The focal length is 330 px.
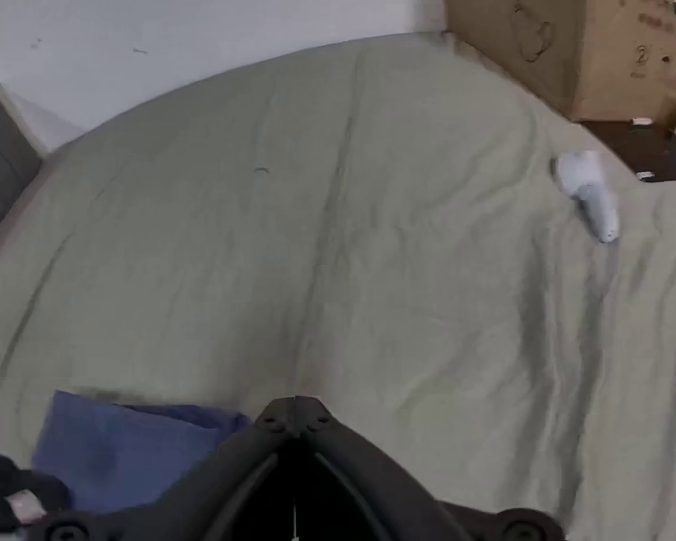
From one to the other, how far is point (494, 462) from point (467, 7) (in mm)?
939

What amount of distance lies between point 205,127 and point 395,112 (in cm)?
37.7

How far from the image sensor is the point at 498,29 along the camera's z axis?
0.552m

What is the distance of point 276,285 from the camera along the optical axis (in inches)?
12.79

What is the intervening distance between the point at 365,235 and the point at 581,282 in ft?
0.750

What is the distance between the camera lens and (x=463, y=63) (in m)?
0.604

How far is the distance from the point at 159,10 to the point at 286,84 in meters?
0.502

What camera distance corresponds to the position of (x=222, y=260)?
35.9 centimetres

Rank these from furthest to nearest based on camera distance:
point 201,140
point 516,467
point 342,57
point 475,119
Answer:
point 342,57 → point 201,140 → point 475,119 → point 516,467

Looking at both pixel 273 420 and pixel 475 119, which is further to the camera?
pixel 475 119

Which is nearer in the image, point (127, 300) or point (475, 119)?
point (127, 300)

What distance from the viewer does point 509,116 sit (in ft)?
1.487

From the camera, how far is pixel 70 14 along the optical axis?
1.826 ft

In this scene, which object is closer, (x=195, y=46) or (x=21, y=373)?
(x=21, y=373)

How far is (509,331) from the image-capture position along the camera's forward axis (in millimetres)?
259

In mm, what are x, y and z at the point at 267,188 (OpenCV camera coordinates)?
(-92, -109, 422)

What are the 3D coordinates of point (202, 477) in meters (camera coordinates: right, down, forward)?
(-0.029, 0.047, 0.061)

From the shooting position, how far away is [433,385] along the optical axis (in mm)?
245

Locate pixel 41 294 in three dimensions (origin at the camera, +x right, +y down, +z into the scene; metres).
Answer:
(-0.475, 0.043, 0.386)

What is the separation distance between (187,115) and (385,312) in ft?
2.200

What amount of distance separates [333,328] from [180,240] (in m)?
0.241

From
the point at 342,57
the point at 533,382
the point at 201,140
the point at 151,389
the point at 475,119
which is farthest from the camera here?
the point at 342,57

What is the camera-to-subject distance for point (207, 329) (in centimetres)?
30.5
